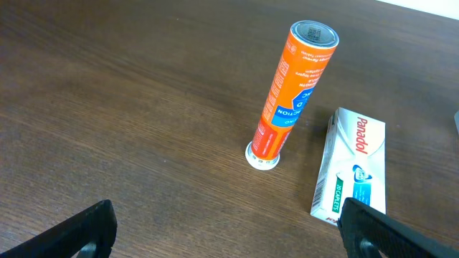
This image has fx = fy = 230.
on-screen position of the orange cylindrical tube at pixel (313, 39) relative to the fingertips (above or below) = above
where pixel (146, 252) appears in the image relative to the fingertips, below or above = below
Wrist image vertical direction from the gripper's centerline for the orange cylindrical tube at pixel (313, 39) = up
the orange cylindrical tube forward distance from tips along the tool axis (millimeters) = 68
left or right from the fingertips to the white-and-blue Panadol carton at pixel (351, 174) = right
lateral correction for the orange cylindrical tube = right
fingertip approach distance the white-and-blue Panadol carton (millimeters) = 97
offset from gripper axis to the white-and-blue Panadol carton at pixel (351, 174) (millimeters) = 109 right / 54 down
